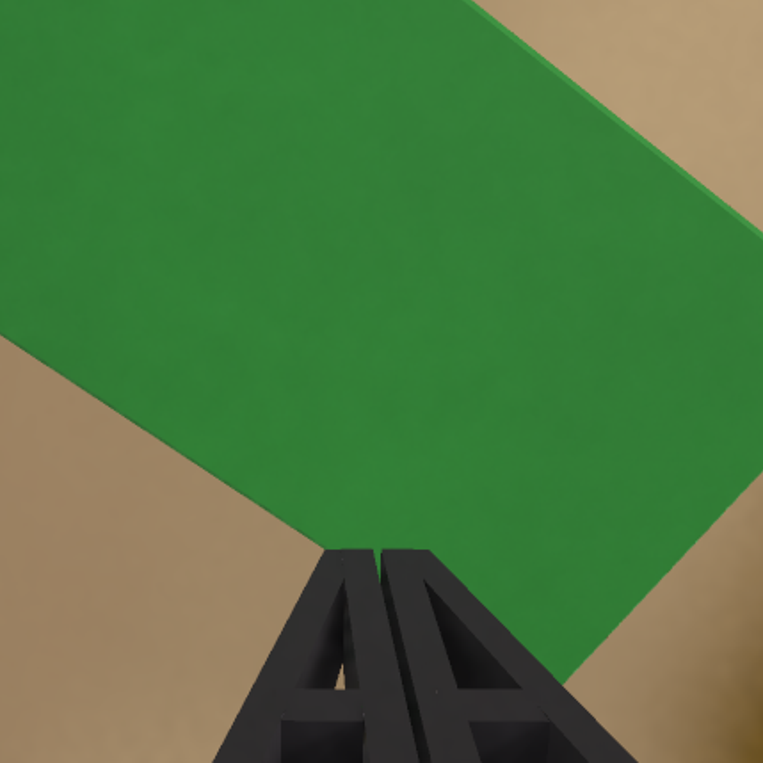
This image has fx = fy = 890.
Sideways and up-down adjustment to point the claw at the box at 265,184 (centimetres)? 1.2 cm to the left; 4.1 cm up.
Say the depth of the box at 265,184. In centimetres, please. 10.6 cm.
gripper pushed 0.84 cm where it points... still short of point 358,505? (Y/N) Y.
